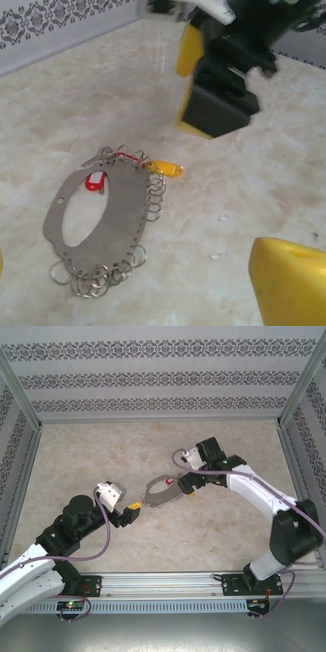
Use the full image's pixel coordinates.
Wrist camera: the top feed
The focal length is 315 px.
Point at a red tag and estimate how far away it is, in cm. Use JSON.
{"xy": [95, 180], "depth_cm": 41.7}
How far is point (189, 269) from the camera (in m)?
0.33
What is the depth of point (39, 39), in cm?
68.5
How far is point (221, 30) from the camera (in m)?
0.25
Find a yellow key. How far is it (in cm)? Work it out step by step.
Pixel: (166, 169)
Endpoints: (148, 165), (182, 172)
Apparent size = √((182 − 148)² + (172 − 165)²) = 35 px
Real size ≈ 4.7 cm
Depth = focal length × real size ÷ apparent size = 315 × 4.7 ÷ 35 = 42.3 cm
